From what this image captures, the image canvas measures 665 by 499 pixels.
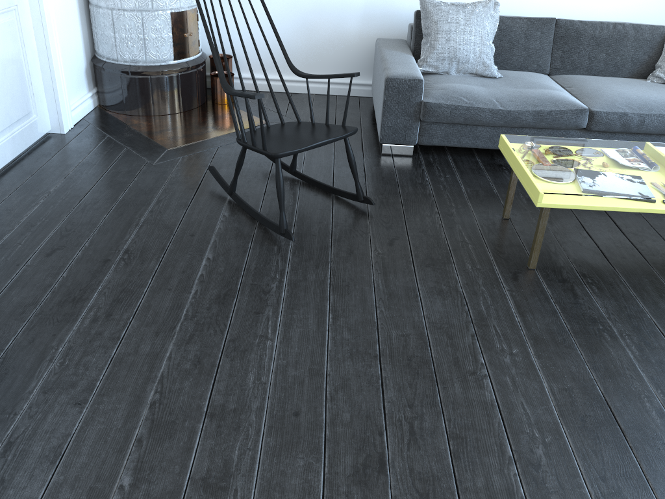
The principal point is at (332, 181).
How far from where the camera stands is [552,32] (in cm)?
384

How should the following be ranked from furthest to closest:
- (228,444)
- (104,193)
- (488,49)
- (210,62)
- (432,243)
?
(210,62) → (488,49) → (104,193) → (432,243) → (228,444)

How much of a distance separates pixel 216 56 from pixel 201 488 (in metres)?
1.78

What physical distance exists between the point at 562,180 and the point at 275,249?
9698 millimetres

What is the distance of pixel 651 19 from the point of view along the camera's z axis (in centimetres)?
416

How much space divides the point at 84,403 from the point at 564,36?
11.6ft

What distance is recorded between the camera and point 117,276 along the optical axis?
2218 mm

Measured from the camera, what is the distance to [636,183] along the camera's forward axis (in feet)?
34.2

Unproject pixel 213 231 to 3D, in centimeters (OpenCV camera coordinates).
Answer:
(-53, 22, 255)

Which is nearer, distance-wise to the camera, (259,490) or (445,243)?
(259,490)

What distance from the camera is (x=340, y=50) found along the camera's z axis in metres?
4.29

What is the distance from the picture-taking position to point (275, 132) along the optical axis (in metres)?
2.73

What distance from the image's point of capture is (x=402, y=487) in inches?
58.2

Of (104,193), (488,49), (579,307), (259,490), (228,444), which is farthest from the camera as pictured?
(488,49)

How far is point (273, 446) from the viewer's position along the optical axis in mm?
1569

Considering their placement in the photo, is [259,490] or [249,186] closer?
[259,490]

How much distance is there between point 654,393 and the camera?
1810mm

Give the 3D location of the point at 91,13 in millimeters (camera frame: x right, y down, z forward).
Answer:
(-1548, -1076, 3678)

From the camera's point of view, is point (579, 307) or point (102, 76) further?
point (102, 76)

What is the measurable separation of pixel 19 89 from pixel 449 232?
2386 millimetres

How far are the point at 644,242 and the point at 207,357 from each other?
6.68 ft

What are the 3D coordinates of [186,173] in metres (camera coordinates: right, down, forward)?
(-0.78, -0.04, 3.06)

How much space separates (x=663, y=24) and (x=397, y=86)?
2342 millimetres
